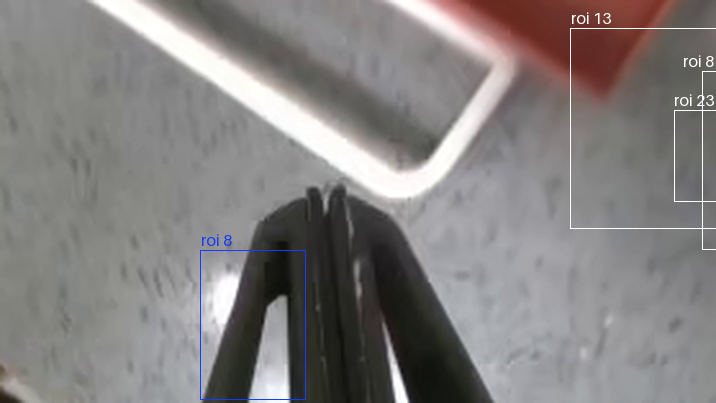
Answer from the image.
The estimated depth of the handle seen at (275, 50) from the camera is 30.2 cm.
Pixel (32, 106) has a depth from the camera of 31.9 cm.
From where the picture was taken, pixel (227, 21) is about 30.4 cm away.
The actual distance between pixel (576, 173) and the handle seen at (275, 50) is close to 11.2 cm.
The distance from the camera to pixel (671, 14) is 27.9 cm.
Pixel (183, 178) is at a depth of 30.9 cm.
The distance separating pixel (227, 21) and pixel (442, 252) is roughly 11.3 cm.
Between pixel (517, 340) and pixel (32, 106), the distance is 20.3 cm.
